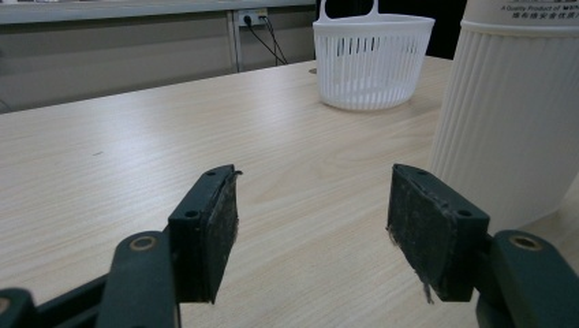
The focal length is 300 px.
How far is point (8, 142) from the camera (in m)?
0.30
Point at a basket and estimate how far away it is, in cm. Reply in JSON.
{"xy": [370, 45], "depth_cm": 31.0}
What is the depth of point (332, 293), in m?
0.15
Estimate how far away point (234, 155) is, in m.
0.27
